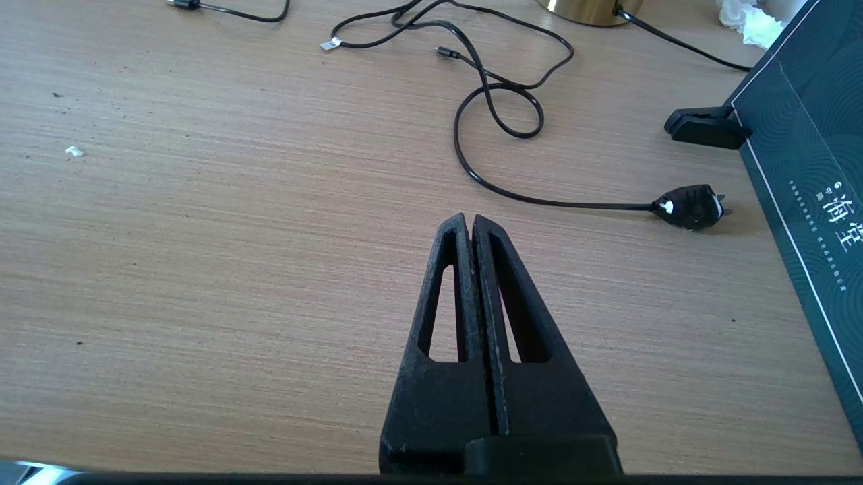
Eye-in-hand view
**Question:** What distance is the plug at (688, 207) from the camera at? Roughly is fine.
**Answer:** Roughly 31 centimetres

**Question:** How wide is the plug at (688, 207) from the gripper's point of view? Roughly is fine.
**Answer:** Roughly 3 centimetres

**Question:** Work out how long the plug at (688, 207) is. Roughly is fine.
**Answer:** Roughly 5 centimetres

